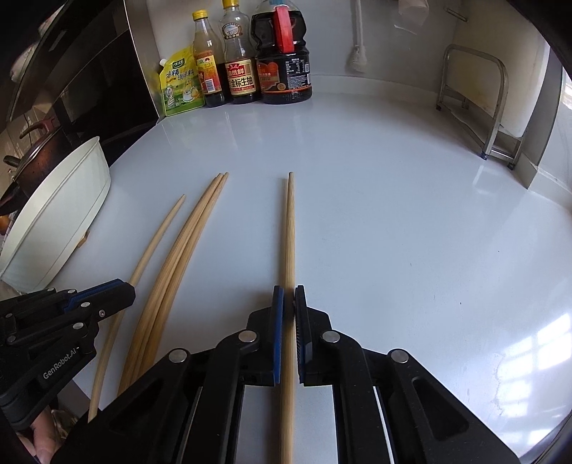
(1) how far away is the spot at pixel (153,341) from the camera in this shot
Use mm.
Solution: 117 mm
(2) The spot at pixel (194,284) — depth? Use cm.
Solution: 14.5 cm
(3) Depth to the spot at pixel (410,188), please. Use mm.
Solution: 181 mm
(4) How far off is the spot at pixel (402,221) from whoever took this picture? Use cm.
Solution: 15.9 cm
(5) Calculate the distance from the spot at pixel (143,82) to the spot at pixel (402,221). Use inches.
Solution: 23.6 in
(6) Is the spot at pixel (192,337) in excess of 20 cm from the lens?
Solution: No
